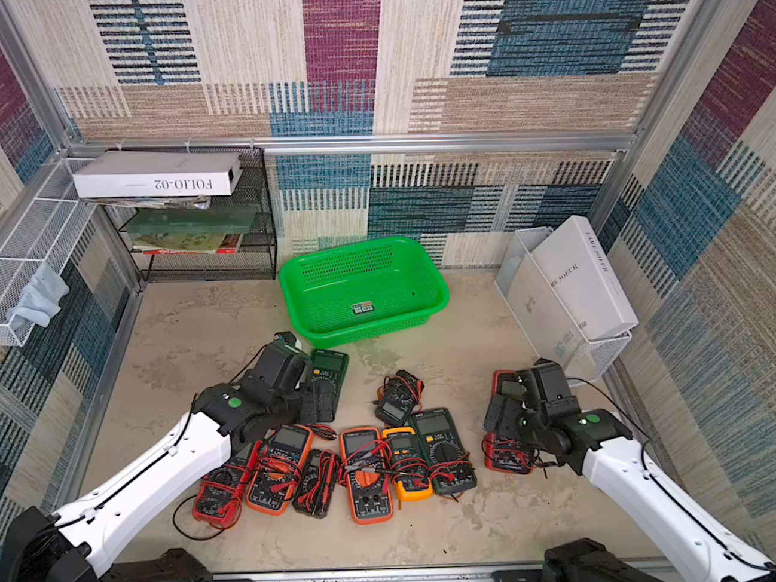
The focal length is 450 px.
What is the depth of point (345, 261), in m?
1.179
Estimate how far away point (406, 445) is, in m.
0.901
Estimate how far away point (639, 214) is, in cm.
99.1
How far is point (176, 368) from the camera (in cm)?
105.3
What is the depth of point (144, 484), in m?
0.460
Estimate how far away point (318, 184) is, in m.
1.067
